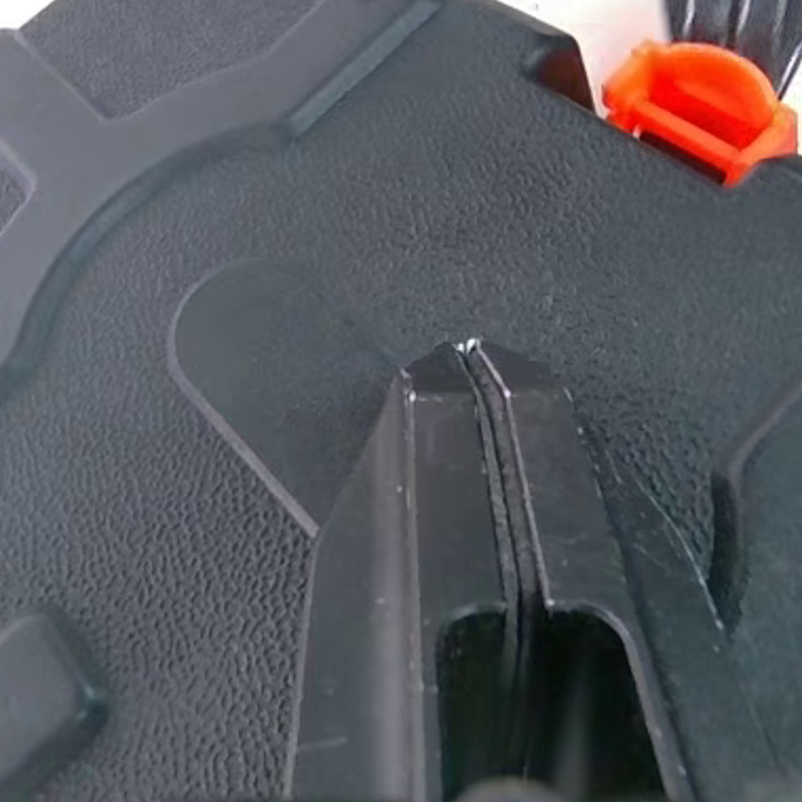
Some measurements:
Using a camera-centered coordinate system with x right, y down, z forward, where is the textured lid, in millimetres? (-24, -21, 140)
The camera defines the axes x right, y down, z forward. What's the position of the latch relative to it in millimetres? (45, -34, 125)
